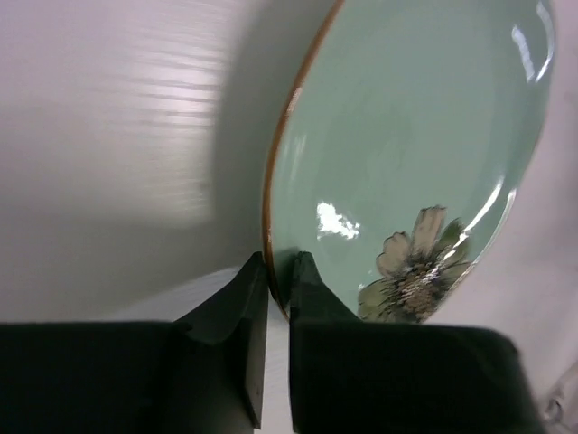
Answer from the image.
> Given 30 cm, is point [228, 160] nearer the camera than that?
Yes.
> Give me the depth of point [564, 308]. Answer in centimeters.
Roughly 43.1 cm.
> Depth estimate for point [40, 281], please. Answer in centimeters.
Roughly 10.6 cm.
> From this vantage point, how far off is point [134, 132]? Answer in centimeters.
Roughly 10.3 cm.
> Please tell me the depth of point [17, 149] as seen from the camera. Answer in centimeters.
Roughly 9.1 cm.
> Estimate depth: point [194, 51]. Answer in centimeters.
Roughly 10.4 cm.
